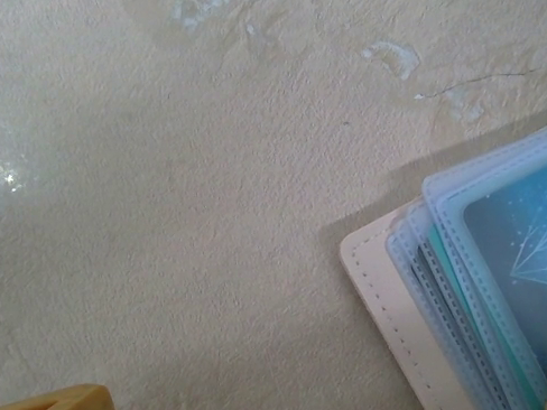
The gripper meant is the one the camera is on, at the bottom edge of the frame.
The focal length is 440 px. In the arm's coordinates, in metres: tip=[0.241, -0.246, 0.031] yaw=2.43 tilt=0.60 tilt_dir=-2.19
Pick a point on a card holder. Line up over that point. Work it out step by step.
Card holder: at (410, 347)
Spot straight below the gripper: (330, 384)
Offset right in the image ≈ 0.021 m
Offset up in the image ≈ 0.010 m
Image right, in the arm's axes = (cos(yaw), sin(yaw)) = (cos(2.43), sin(2.43)) = (-0.757, 0.653)
Image up, in the arm's axes = (-sin(yaw), cos(yaw)) = (-0.653, -0.757)
Move = offset right × image right + offset up × image up = 0.021 × (-0.757, 0.653) + 0.010 × (-0.653, -0.757) = (-0.022, 0.006) m
Goal = tip + move = (0.241, -0.246) + (-0.022, 0.006) = (0.219, -0.240) m
Distance to move = √((-0.022)² + 0.006²) = 0.023 m
Already lined up (within 0.02 m)? 0.023 ≥ 0.02, so no
